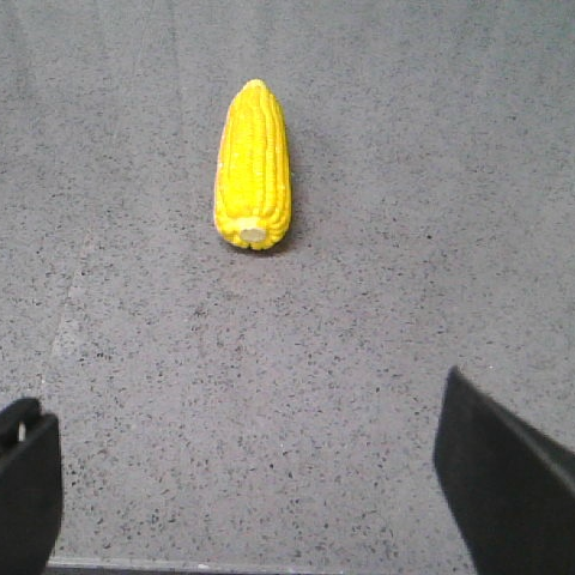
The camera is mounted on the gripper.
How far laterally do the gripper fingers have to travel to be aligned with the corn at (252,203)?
0.7cm right

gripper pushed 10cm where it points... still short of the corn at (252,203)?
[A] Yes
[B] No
[A] Yes

